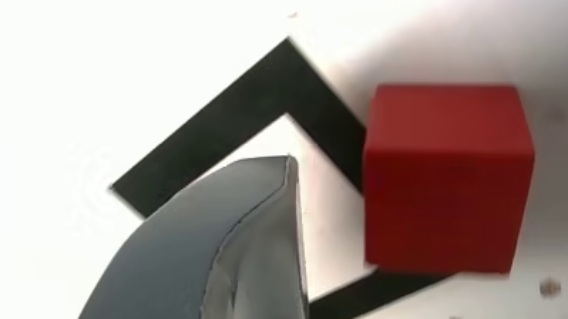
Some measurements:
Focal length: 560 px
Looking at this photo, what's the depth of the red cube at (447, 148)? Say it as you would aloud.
one hundred thirty-four millimetres
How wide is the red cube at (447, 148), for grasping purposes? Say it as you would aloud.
forty millimetres
